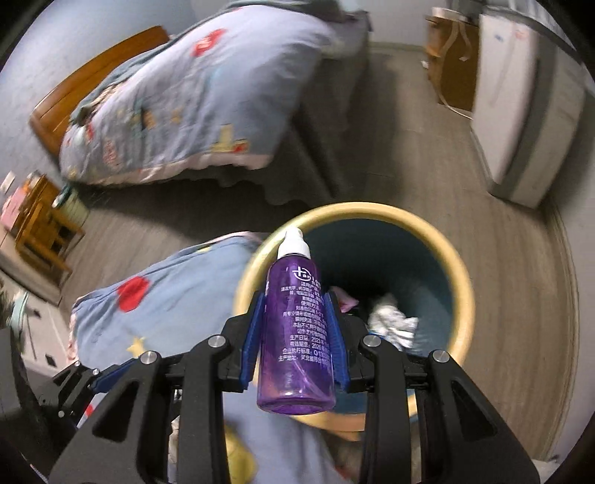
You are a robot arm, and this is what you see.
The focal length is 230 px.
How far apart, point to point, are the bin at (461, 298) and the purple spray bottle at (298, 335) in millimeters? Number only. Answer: 202
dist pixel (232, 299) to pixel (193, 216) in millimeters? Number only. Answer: 573
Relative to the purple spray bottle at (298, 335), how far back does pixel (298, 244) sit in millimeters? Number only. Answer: 60
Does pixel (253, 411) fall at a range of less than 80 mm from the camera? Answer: no
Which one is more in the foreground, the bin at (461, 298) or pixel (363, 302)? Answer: bin at (461, 298)
